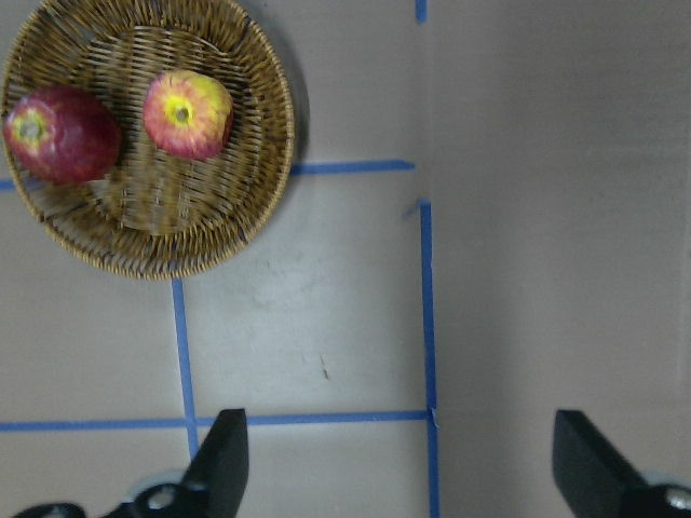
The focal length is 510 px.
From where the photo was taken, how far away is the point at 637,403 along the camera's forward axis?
496 mm

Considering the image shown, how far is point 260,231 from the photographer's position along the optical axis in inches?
18.67

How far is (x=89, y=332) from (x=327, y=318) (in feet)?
0.774

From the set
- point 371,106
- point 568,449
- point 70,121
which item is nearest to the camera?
point 568,449

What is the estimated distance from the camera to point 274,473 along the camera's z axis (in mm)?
517

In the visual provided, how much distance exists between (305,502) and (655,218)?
44.3 cm

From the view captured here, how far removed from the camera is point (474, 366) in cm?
49.3

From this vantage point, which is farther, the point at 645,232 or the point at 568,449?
the point at 645,232

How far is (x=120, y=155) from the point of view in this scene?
0.459 meters

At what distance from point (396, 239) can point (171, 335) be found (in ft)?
0.785

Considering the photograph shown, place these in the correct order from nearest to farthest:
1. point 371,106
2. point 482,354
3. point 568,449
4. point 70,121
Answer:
point 568,449, point 70,121, point 371,106, point 482,354

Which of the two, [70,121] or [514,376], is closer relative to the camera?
[70,121]

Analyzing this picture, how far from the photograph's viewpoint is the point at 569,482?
0.127m

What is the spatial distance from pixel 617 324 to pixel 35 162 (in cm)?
53.2

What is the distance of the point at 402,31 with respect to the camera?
1.444 feet

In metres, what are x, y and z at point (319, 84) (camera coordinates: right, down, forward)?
(-0.032, -0.155, 0.450)

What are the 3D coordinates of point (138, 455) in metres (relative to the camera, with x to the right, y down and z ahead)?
(-0.222, 0.203, 0.517)

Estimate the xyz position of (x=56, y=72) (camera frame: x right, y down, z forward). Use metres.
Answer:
(-0.260, -0.162, 0.438)

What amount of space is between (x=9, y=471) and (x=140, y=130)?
38.4 centimetres

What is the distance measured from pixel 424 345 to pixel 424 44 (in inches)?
10.90

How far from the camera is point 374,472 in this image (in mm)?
515

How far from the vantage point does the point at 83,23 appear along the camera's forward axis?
16.94 inches
